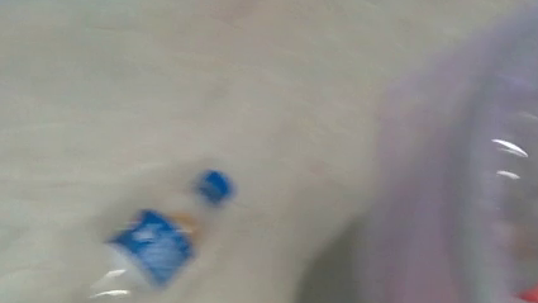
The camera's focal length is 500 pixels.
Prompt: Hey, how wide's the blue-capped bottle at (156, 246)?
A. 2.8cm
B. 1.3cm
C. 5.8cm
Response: C. 5.8cm

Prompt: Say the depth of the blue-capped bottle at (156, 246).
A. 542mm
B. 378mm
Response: B. 378mm

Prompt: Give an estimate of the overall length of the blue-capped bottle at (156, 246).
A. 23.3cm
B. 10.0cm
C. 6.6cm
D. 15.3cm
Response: D. 15.3cm

